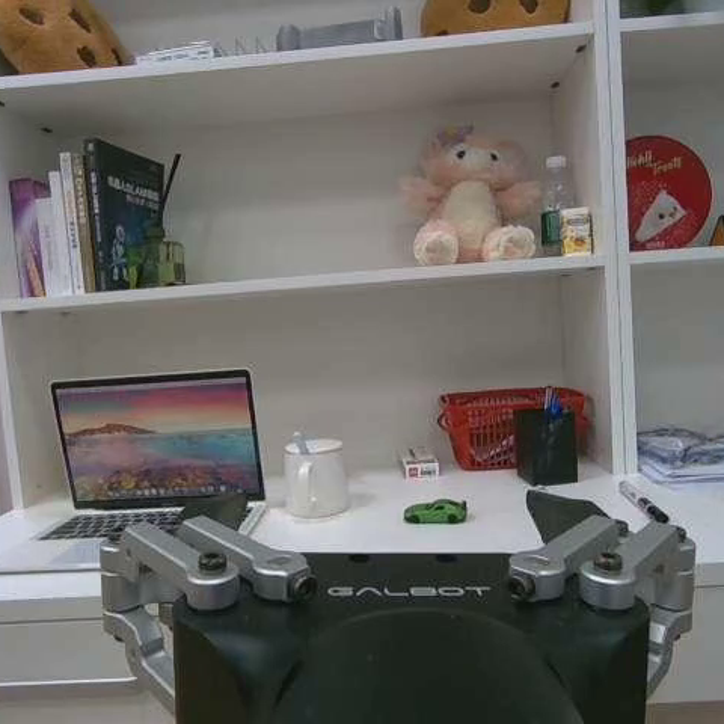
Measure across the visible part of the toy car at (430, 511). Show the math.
True size: about 8.0 cm
Opposite edges: (404, 511), (466, 511)
Apparent size = 466 - 404 = 62 px
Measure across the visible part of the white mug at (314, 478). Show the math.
True size: about 8.3 cm
Opposite edges: (287, 480), (346, 477)
Apparent size = sqrt((346 - 287)^2 + (480 - 477)^2) = 59 px
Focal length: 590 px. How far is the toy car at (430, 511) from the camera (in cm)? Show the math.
Depth = focal length * true size / apparent size = 590 * 8.0 / 62 = 76.1 cm
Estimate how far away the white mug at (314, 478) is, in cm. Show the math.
Depth = focal length * true size / apparent size = 590 * 8.3 / 59 = 83.0 cm
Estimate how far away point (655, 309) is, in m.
1.136
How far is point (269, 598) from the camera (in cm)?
12.2
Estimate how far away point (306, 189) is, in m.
1.144
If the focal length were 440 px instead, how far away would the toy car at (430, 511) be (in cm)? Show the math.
Depth = focal length * true size / apparent size = 440 * 8.0 / 62 = 56.8 cm
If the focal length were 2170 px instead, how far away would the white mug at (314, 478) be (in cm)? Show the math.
Depth = focal length * true size / apparent size = 2170 * 8.3 / 59 = 305.3 cm
